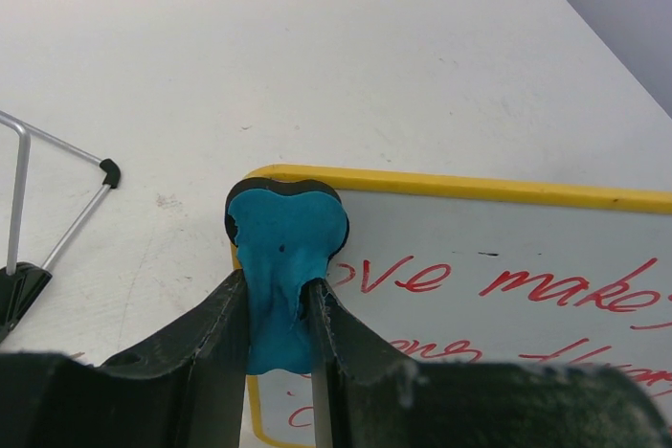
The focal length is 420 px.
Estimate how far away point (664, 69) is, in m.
0.541
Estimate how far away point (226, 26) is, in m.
0.431
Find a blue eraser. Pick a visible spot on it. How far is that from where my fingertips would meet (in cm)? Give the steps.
Where the fingertips would meet: pixel (279, 282), depth: about 14.9 cm
Blue eraser: pixel (285, 217), depth: about 13.0 cm
Forward = object depth - fingertip depth = 13.0 - 14.9 = -1.9 cm
Right of the fingertips: about 0.3 cm
Down from the fingertips: about -2.2 cm
Straight-line distance = sqrt(forward^2 + right^2 + down^2) = sqrt((-1.9)^2 + 0.3^2 + (-2.2)^2) = 2.9 cm
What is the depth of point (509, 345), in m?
0.174
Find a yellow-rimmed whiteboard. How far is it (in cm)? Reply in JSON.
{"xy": [491, 270], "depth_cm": 15.1}
